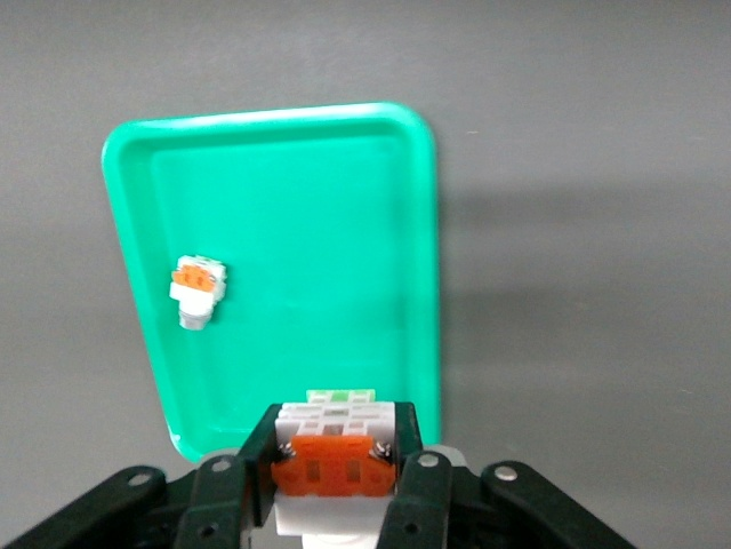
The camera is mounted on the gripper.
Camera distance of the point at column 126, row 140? Somewhere near 346 millimetres.
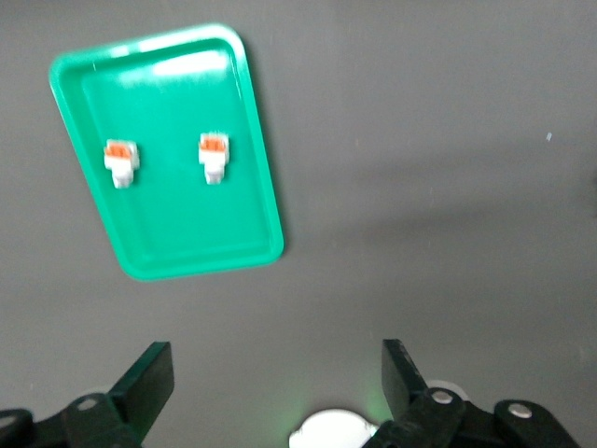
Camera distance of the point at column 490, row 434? Somewhere near 97 millimetres.
